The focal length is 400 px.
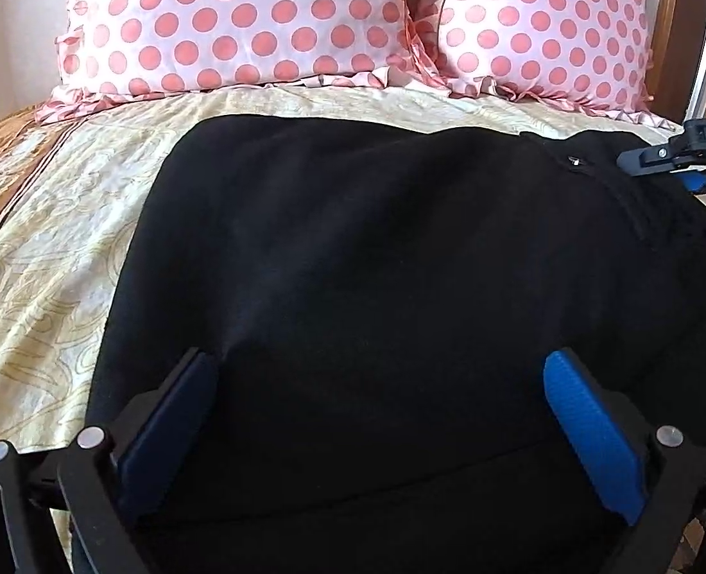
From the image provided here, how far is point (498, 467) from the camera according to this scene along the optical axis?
9.6 cm

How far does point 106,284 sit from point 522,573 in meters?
0.18

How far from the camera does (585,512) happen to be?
0.08m

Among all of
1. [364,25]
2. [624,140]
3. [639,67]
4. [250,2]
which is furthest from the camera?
[639,67]

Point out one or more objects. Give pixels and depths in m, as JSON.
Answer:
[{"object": "black pants", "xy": [385, 244], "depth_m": 0.144}]

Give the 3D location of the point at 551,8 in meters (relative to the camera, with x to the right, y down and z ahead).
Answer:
(0.254, -0.358, 0.370)

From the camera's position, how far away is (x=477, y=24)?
0.41 metres

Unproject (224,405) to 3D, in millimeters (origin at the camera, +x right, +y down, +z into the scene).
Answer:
(-38, 35, 108)

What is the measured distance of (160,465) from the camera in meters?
0.07

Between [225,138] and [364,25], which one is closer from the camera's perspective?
[225,138]

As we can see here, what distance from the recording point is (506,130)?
0.34 meters

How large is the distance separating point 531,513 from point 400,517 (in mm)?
35

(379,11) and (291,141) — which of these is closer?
(291,141)

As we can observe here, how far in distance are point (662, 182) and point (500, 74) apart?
1.034ft

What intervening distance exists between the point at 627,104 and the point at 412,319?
601 mm

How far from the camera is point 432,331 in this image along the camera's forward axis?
0.12m

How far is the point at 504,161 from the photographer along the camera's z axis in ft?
0.62

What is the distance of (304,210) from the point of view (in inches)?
6.02
